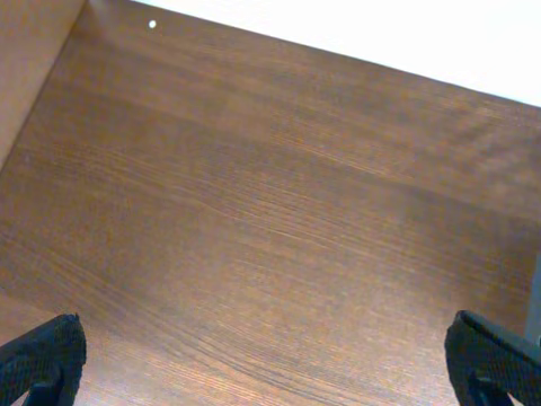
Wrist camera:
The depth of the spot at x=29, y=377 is 7.4 cm.
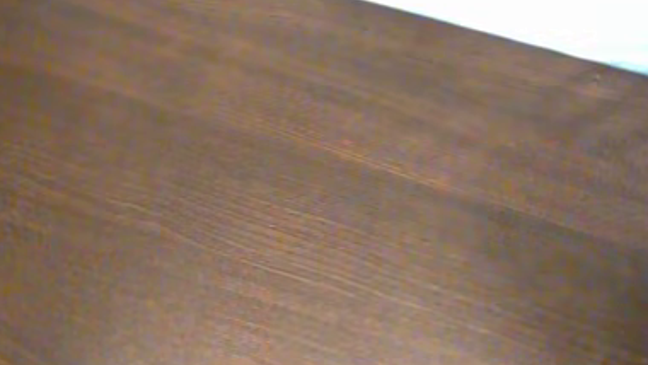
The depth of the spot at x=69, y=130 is 45.7 cm.
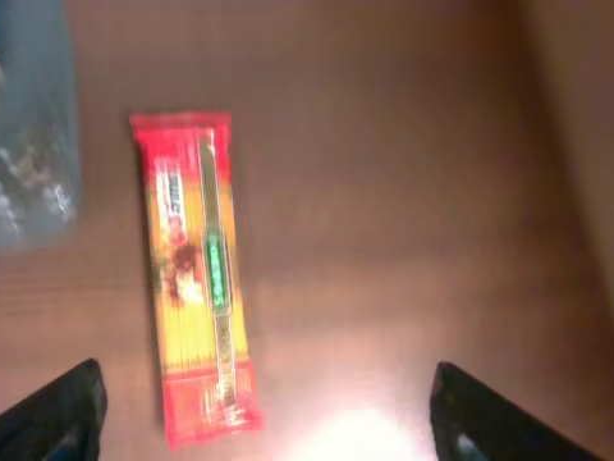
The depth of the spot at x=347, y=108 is 51.9 cm.
